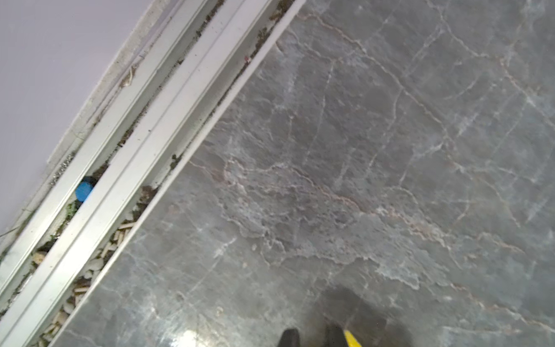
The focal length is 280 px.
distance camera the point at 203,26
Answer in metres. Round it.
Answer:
Approx. 0.17m.
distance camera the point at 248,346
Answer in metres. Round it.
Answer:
Approx. 0.12m.
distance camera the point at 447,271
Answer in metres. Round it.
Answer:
Approx. 0.12m.
